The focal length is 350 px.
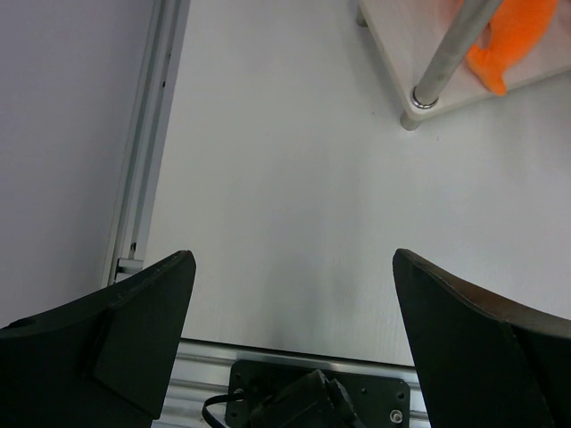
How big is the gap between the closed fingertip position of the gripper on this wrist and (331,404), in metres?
0.173

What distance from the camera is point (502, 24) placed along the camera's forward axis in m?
0.358

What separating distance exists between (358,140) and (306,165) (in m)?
0.073

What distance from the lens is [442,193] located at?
421 mm

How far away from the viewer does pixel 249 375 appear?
395mm

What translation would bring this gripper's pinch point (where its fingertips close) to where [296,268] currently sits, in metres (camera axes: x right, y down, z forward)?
(0.007, 0.046, 0.268)

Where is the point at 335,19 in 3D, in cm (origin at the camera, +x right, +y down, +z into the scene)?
(6.1, -26.7, 47.3)

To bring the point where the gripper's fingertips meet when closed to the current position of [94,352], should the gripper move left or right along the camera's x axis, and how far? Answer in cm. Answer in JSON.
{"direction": "left", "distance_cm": 4.4}

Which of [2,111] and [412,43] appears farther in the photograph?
[412,43]

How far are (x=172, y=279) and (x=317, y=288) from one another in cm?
30.4

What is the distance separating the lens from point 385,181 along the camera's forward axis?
0.429 m

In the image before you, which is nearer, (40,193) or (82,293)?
(40,193)

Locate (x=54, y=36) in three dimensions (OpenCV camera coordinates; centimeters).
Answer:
(-24.4, -18.5, 35.8)

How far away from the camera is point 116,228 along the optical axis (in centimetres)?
46.5

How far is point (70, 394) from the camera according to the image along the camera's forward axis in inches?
2.74

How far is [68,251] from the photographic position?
16.03 inches

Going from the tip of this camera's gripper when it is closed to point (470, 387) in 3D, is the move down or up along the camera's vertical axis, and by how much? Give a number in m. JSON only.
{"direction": "down", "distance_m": 0.023}

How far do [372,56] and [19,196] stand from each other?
0.438m

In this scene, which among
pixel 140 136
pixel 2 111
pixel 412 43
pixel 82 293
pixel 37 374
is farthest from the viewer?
pixel 140 136

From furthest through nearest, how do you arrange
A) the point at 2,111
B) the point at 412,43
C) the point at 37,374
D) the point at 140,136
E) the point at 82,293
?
the point at 140,136, the point at 82,293, the point at 412,43, the point at 2,111, the point at 37,374

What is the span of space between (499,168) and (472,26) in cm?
22.0

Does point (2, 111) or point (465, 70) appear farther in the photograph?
point (465, 70)

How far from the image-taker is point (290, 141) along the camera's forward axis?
446 mm

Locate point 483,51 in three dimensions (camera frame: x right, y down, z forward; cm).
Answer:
(20.2, -17.1, 36.1)

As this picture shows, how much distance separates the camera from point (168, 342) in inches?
4.69

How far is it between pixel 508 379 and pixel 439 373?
0.036 meters

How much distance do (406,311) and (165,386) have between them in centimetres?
9.0
